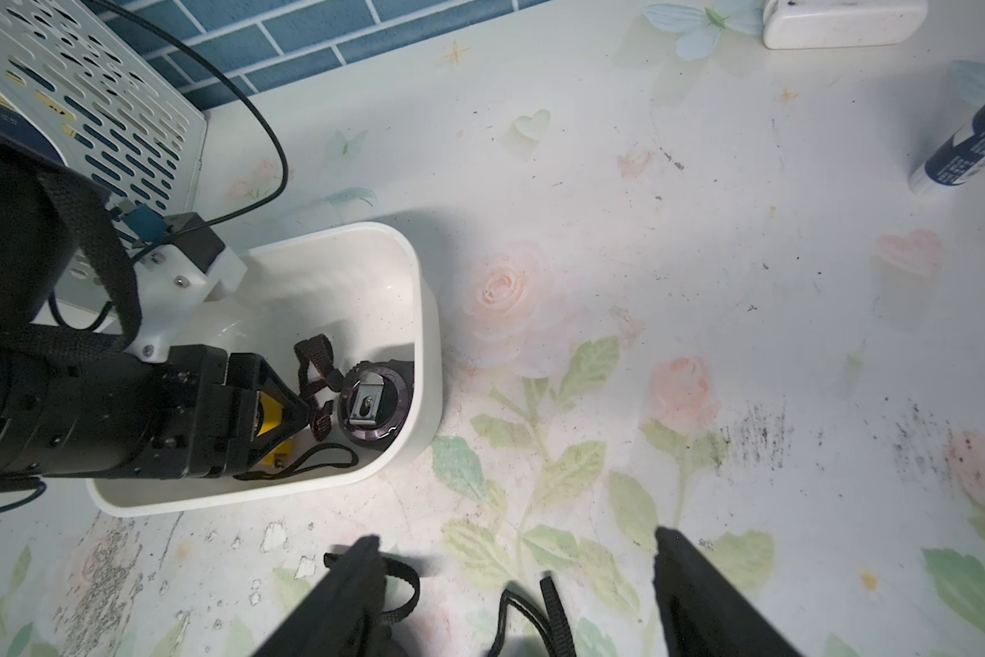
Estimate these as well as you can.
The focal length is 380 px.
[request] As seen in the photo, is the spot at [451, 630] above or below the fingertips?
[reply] Below
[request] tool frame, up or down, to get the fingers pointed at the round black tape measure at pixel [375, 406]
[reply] down
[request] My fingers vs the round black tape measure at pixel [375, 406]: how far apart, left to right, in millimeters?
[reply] 91 to the left
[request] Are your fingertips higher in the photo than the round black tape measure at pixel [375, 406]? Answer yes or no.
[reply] No
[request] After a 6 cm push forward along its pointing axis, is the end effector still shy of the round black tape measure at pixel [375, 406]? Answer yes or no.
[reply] Yes
